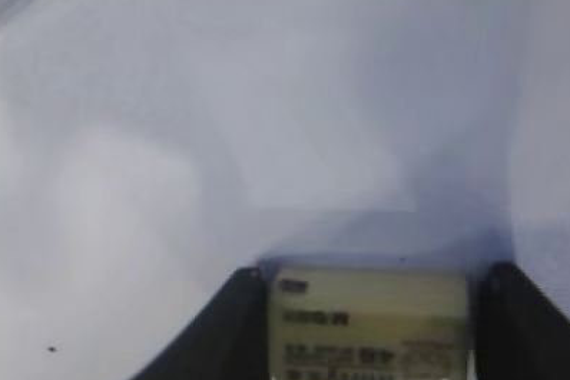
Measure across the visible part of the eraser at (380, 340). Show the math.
Physical size ≈ 3.1 cm
Edge pixels: (269, 340), (469, 340)
Apparent size = 469 − 269 = 200 px
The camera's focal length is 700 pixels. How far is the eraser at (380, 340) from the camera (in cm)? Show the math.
Depth = focal length × physical size / apparent size = 700 × 3.1 / 200 = 10.8 cm
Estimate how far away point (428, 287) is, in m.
0.113
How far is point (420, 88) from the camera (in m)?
0.107
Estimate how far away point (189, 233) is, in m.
0.119
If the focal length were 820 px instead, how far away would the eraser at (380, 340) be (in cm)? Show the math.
Depth = focal length × physical size / apparent size = 820 × 3.1 / 200 = 12.7 cm
